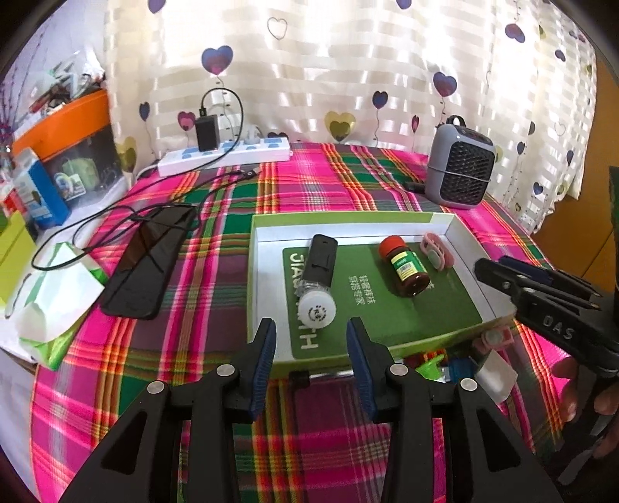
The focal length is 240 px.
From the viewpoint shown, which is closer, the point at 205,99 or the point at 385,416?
the point at 385,416

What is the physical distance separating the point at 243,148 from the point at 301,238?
252mm

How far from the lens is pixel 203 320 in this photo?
0.588 feet

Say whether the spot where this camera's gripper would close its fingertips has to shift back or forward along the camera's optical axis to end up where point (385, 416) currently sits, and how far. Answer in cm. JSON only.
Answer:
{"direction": "back", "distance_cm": 6.7}

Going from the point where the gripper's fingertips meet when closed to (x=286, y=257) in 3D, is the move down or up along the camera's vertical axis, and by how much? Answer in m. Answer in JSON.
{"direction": "up", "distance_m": 0.040}

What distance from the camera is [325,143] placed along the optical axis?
0.482 m

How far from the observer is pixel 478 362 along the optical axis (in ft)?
0.486

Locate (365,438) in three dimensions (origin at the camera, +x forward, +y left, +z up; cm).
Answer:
(12.3, -3.7, -11.7)

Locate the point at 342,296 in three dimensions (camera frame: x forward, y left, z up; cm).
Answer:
(20.2, -2.9, -2.9)

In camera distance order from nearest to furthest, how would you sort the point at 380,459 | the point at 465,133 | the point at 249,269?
the point at 380,459
the point at 249,269
the point at 465,133

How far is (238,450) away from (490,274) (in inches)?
8.34

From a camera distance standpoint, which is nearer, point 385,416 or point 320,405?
point 385,416

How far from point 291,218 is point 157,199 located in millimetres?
237

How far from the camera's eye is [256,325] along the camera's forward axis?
0.176 metres

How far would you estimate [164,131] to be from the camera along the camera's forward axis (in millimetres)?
400

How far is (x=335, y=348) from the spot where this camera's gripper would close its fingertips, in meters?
0.052

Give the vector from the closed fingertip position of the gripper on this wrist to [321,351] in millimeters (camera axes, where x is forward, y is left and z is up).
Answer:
(36, -10, -31)

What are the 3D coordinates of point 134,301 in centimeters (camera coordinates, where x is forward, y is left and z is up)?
(17.5, 16.1, -3.6)

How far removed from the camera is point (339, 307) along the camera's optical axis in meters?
0.194

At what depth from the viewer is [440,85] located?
0.386 meters

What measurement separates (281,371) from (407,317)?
0.383 ft

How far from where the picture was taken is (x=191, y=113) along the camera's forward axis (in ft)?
1.283

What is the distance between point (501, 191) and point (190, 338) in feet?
2.900

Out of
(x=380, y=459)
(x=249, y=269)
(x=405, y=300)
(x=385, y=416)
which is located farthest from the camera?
(x=405, y=300)

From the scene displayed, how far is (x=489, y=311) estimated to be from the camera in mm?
193

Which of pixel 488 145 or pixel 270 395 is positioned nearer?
pixel 270 395

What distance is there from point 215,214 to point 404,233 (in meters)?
0.231
